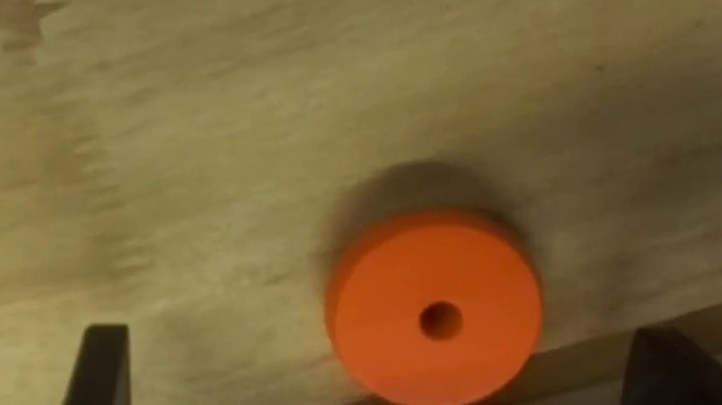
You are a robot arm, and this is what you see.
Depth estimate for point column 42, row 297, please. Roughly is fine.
Around 17 cm
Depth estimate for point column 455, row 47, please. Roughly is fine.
Around 16 cm
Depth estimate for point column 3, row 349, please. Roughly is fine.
Around 17 cm
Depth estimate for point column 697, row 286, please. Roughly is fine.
Around 18 cm
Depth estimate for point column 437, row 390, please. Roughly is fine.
Around 17 cm
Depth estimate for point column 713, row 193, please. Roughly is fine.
Around 17 cm
